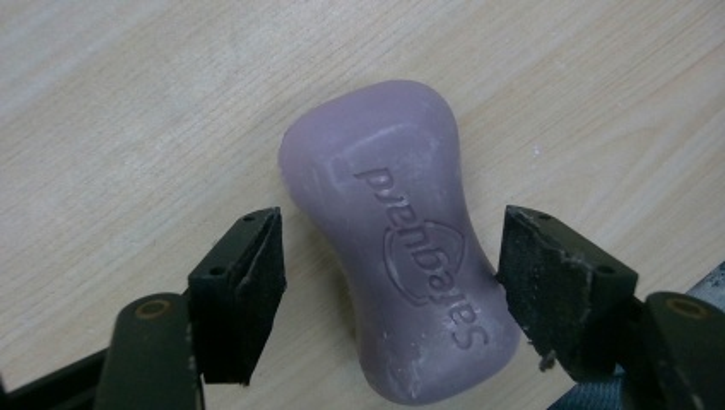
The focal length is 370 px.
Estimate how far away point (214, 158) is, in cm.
11.7
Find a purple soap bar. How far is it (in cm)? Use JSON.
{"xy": [371, 156], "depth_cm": 9.9}
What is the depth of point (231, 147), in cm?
11.8
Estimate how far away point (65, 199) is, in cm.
11.1
